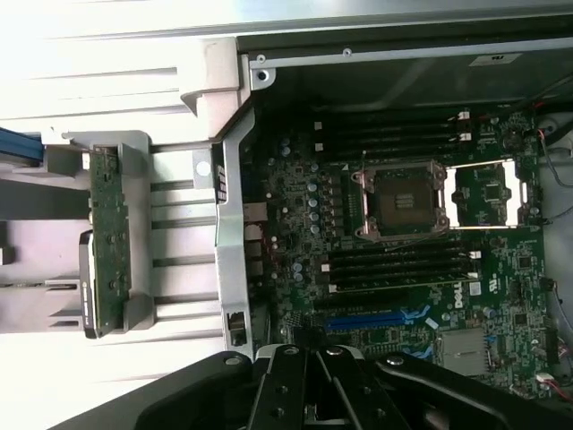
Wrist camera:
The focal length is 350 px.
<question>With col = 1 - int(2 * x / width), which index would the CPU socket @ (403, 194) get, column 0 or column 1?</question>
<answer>column 0</answer>
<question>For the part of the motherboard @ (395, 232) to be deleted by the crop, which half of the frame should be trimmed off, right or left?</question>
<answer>right</answer>
